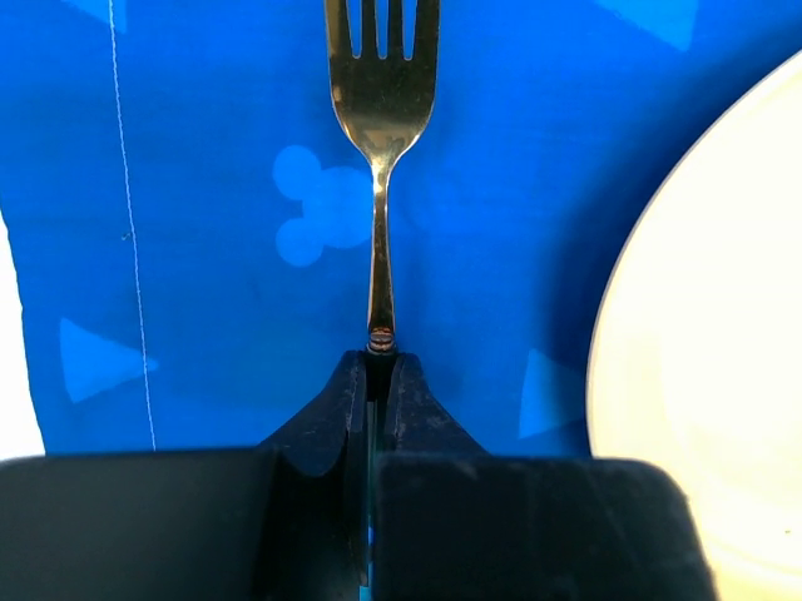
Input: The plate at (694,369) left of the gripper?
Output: nope
